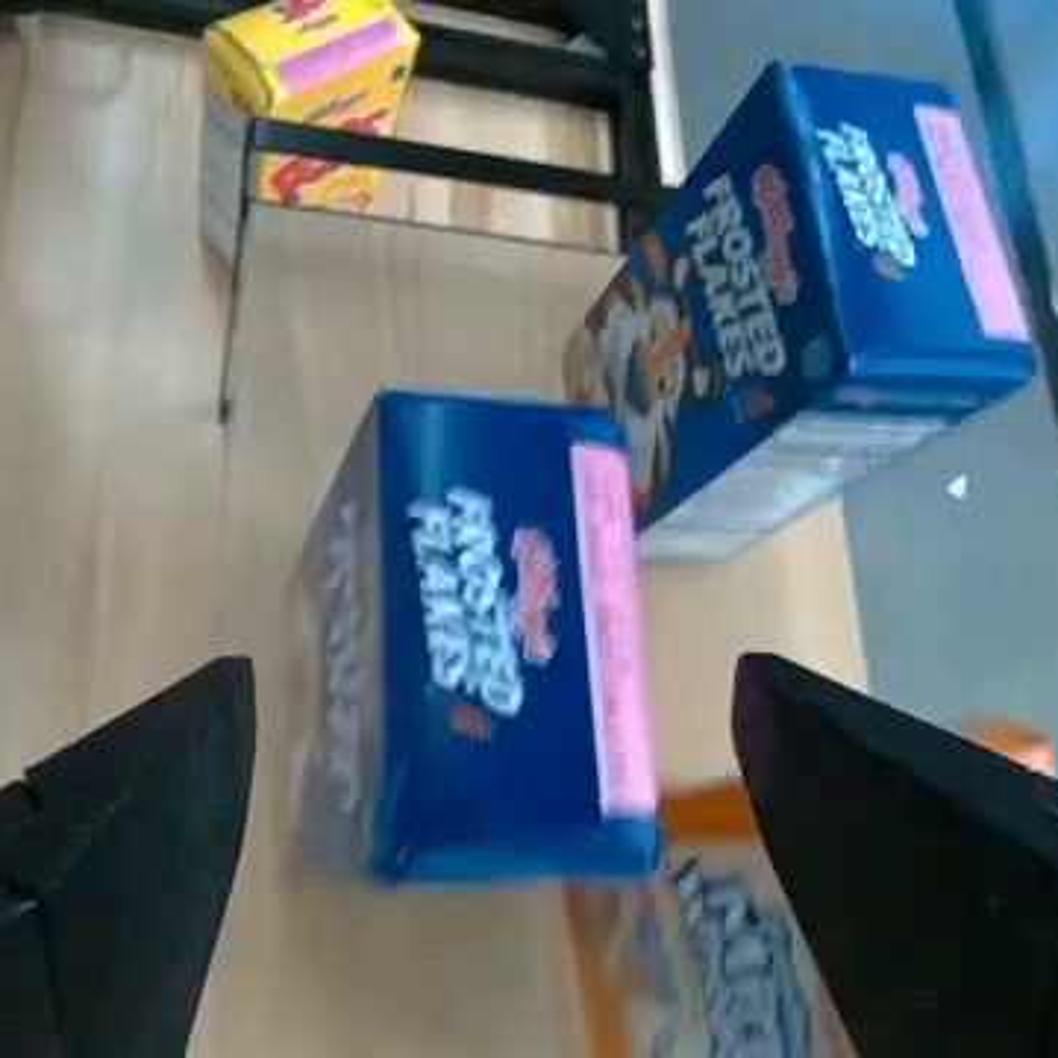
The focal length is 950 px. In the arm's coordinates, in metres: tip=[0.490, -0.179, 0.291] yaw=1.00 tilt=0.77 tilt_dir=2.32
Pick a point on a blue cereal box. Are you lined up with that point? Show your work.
Blue cereal box: pixel (468, 636)
Where the gripper would land if lowered vertically: (459, 726)
Offset right in the image ≈ 0.001 m
Offset up in the image ≈ 0.013 m
Image right, in the arm's axes = (cos(yaw), sin(yaw)) = (cos(1.00), sin(1.00)) = (0.540, 0.841)
Image up, in the arm's axes = (-sin(yaw), cos(yaw)) = (-0.841, 0.540)
Move = offset right × image right + offset up × image up = 0.001 × (0.540, 0.841) + 0.013 × (-0.841, 0.540) = (-0.010, 0.008) m
New position = tip + move = (0.490, -0.179) + (-0.010, 0.008) = (0.480, -0.171) m
Distance to move = √((-0.010)² + 0.008²) = 0.013 m
Lined up (within 0.02 m)? 0.013 < 0.02, so yes
